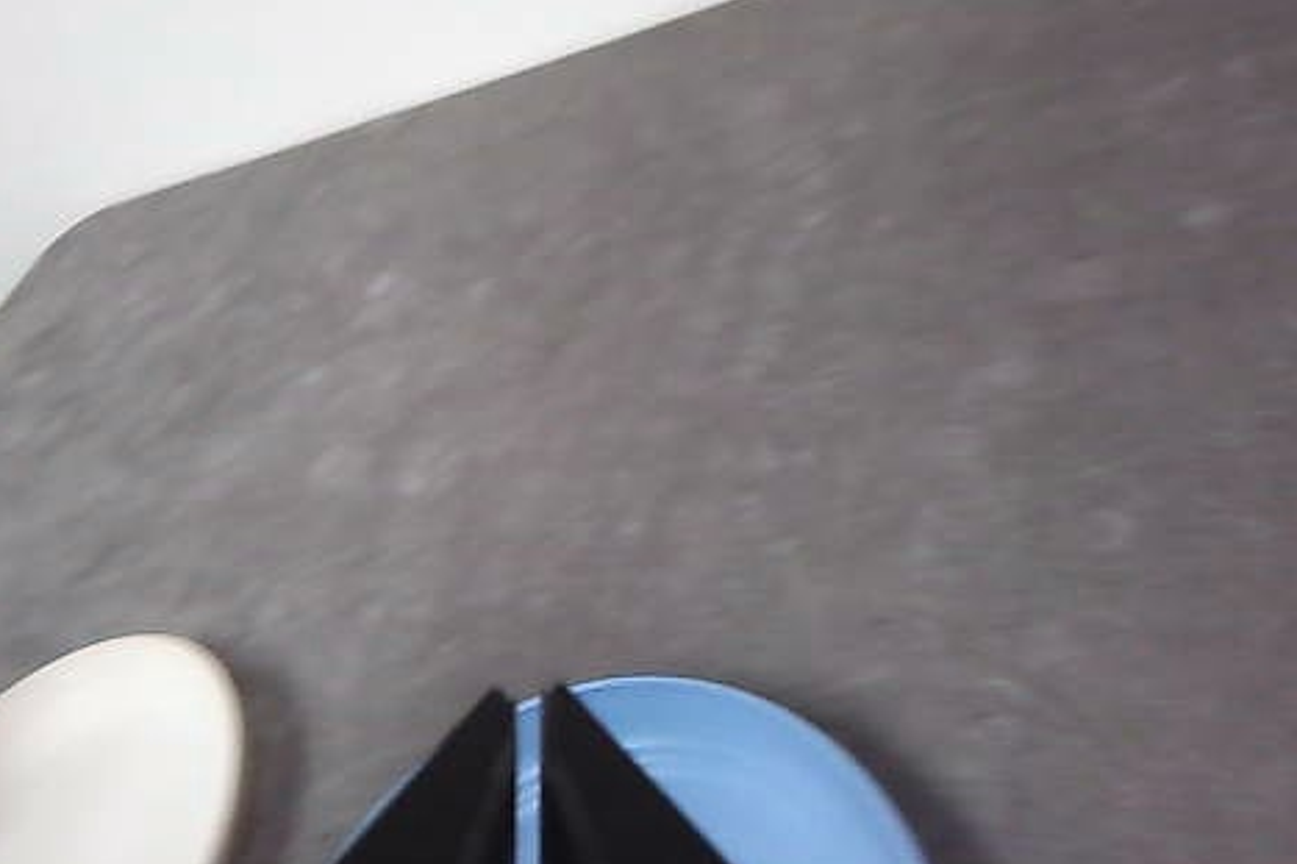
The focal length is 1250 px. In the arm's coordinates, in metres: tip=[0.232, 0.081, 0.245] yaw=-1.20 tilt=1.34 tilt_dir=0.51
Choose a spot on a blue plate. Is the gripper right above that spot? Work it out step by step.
Blue plate: at (834, 854)
Going straight down, the gripper lands: below the picture
Gap right in the picture ≈ -0.028 m
Gap up in the picture ≈ 0.123 m
Picture right, in the arm's axes = (cos(yaw), sin(yaw)) = (cos(-1.20), sin(-1.20)) = (0.362, -0.932)
Picture up, in the arm's axes = (-sin(yaw), cos(yaw)) = (0.932, 0.362)
Move = gap right * picture right + gap up * picture up = -0.028 * (0.362, -0.932) + 0.123 * (0.932, 0.362) = (0.105, 0.071) m
Goal = tip + move = (0.232, 0.081) + (0.105, 0.071) = (0.337, 0.152) m
Distance to move = sqrt(0.105^2 + 0.071^2) = 0.127 m
Lined up (within 0.02 m)? 0.127 >= 0.02, so no
